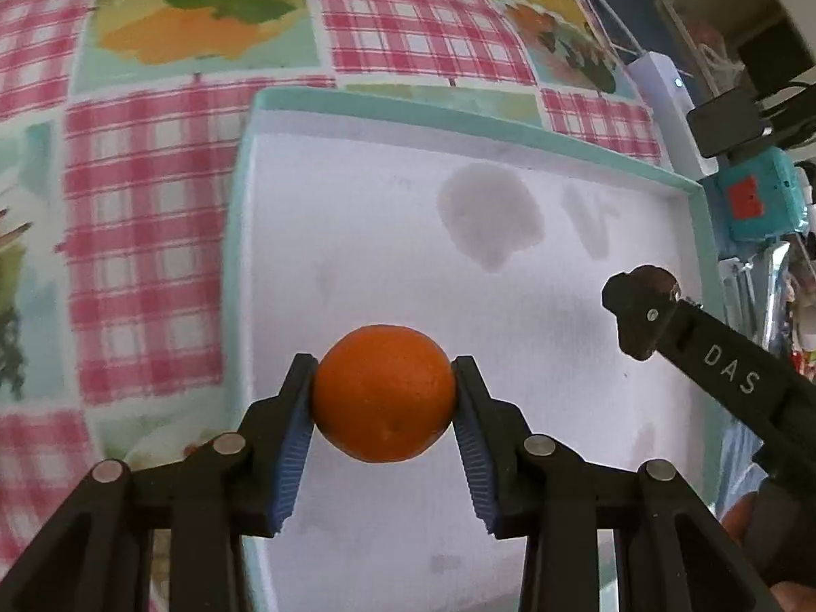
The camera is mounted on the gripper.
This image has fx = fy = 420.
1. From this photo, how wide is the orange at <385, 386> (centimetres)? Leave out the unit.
3.6
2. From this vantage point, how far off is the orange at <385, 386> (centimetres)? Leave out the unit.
9.5
